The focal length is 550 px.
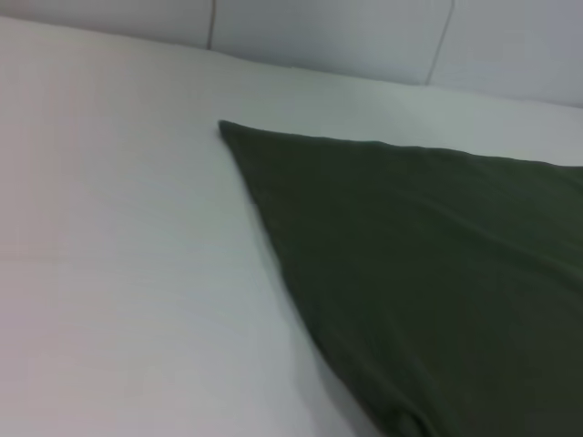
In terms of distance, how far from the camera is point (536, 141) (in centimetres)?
81.8

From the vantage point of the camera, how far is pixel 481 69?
1.013 metres

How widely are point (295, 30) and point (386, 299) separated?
0.634 meters

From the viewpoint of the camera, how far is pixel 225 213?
432mm

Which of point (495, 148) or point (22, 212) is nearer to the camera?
point (22, 212)

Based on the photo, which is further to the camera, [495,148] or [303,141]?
[495,148]

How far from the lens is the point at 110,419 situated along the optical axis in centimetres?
24.7

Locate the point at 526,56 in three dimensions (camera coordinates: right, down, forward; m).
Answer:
(0.441, -0.304, 1.026)

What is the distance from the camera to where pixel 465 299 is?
0.394 meters

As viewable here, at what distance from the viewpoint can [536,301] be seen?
16.18 inches

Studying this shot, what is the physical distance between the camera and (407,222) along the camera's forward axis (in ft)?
1.584

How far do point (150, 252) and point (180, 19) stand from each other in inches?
22.80

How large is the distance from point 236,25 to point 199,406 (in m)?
0.718

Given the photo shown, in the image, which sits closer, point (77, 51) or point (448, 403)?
point (448, 403)

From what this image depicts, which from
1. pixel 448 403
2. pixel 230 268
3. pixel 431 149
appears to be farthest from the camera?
pixel 431 149

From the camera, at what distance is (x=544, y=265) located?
0.466m

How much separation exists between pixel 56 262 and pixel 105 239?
3.9 cm

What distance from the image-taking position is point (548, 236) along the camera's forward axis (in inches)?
20.50

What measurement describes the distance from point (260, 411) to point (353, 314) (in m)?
0.099

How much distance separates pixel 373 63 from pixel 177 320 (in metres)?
0.747

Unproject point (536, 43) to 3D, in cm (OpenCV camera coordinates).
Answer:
(45.5, -32.6, 101.9)

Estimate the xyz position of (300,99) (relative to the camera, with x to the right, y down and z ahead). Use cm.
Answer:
(2.0, -16.7, 75.4)

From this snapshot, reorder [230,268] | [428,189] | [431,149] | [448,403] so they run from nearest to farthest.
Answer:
[448,403] < [230,268] < [428,189] < [431,149]
